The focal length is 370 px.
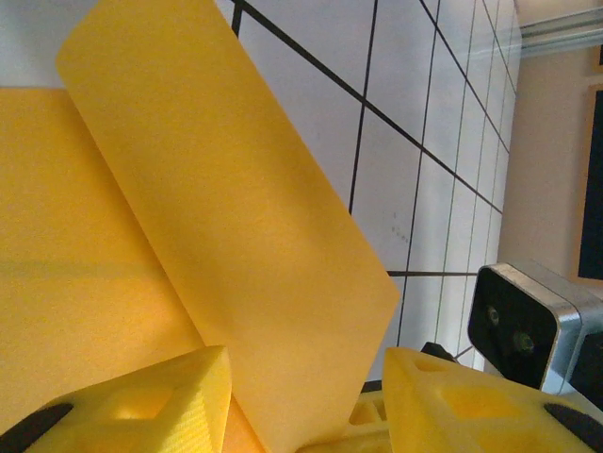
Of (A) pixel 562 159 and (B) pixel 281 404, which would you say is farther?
(A) pixel 562 159

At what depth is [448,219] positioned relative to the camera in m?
0.367

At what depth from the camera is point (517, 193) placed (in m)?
0.649

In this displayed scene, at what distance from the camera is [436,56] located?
12.02 inches

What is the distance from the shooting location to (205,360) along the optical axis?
81 mm

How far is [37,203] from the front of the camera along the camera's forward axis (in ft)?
0.301

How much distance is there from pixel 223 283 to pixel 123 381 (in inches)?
1.49

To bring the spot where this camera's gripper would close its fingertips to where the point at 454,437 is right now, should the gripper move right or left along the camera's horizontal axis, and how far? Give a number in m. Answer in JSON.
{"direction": "right", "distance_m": 0.022}

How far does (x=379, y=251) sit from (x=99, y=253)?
182 mm

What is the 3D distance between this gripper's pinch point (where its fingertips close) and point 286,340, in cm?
1.7

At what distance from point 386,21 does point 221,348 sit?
0.224 m

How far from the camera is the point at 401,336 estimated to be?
297 mm

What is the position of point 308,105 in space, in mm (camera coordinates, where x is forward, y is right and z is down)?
(175, 4, -58)

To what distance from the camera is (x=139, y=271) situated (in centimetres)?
11.5

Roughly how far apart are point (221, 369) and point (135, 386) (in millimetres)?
20

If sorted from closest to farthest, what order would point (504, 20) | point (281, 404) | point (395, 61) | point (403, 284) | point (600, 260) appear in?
point (281, 404)
point (395, 61)
point (403, 284)
point (504, 20)
point (600, 260)

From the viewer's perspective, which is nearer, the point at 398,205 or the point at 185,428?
the point at 185,428

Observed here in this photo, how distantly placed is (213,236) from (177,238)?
0.011 meters

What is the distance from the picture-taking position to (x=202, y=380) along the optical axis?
2.84 inches

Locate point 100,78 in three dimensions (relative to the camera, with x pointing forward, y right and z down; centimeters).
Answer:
(9.0, -4.9, -3.7)

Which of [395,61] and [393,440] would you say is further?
[395,61]

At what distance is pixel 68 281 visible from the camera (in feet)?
0.325

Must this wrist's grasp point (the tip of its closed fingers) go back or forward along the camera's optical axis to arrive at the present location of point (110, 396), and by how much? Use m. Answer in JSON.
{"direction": "back", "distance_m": 0.027}

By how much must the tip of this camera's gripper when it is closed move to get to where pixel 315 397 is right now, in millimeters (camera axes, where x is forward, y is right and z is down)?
(28, 4, 21)

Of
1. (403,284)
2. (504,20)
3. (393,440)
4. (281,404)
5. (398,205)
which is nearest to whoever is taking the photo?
(393,440)

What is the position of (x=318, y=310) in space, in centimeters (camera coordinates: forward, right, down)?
(10.7, 0.5, 2.3)
